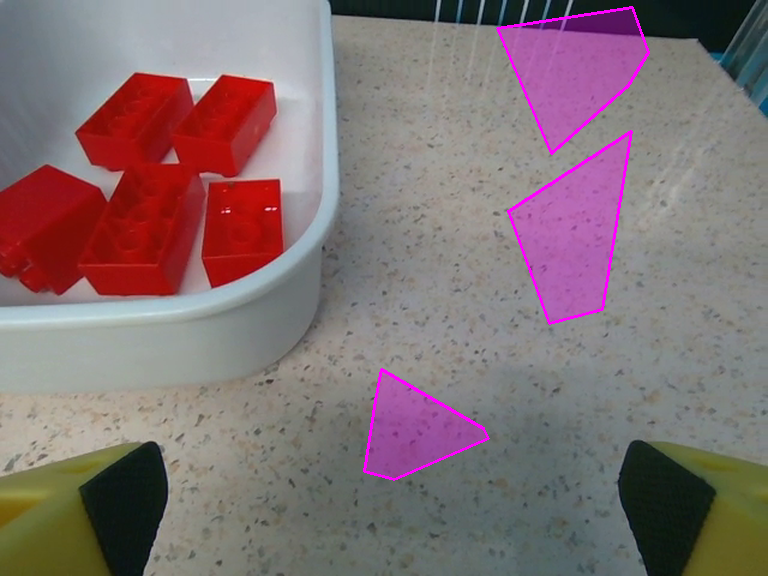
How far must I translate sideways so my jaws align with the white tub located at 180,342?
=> 6.2 centimeters left
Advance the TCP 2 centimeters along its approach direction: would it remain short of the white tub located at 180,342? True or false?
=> true
